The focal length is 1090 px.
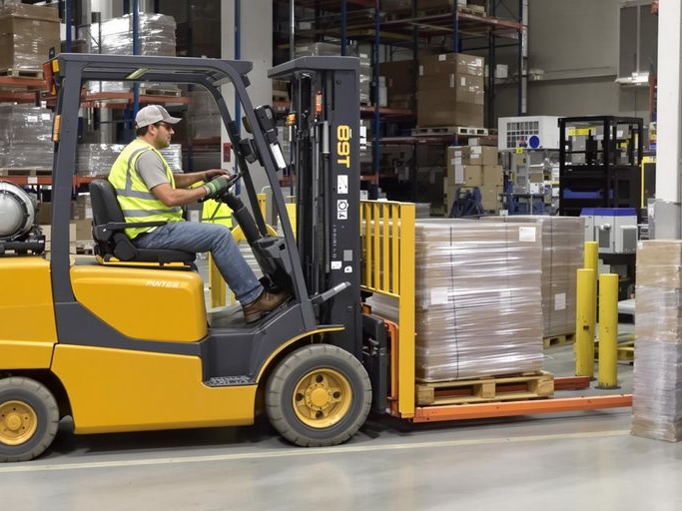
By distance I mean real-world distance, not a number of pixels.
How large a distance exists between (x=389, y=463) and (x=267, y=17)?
1418cm

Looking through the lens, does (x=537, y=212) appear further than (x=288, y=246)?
Yes

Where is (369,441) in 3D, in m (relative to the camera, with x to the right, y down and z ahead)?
(0.14, 0.93, 5.48)

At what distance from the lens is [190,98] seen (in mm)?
17902

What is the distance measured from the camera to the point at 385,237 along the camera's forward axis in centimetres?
551

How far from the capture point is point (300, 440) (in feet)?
17.4

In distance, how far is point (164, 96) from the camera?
52.3ft

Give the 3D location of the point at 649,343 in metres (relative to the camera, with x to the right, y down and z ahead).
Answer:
(1.57, 0.45, 5.61)

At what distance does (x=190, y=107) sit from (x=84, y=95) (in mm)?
2556

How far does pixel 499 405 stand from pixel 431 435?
0.38 meters

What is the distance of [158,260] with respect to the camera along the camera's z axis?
5232 mm

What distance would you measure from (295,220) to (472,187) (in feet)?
49.5

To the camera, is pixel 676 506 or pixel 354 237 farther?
pixel 354 237

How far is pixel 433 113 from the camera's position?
818 inches

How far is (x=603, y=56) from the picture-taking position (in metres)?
24.2

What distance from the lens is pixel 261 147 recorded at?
5.15 m

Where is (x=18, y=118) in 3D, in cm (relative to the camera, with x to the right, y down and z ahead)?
(-421, -179, 1416)

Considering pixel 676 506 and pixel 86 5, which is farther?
pixel 86 5

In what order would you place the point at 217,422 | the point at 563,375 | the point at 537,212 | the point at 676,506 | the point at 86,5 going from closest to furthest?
the point at 676,506, the point at 217,422, the point at 563,375, the point at 86,5, the point at 537,212

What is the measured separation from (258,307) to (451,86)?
1564 cm

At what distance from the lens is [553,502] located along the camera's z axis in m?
4.42

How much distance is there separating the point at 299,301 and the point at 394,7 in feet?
57.6

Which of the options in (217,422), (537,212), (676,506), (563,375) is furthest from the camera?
(537,212)
